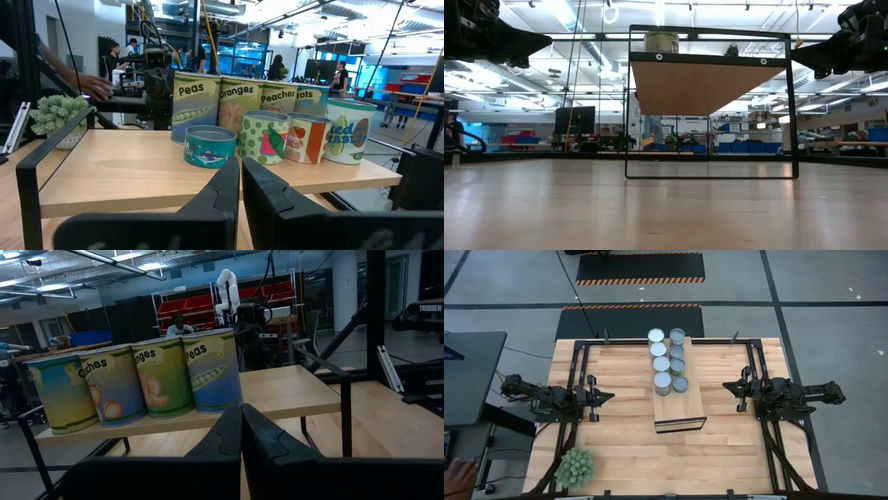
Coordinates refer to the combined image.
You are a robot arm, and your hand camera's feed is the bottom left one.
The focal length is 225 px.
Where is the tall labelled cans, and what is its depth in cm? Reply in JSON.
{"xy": [160, 376], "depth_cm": 27.3}
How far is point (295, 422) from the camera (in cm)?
51.0
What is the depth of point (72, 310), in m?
4.246
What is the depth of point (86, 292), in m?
4.263
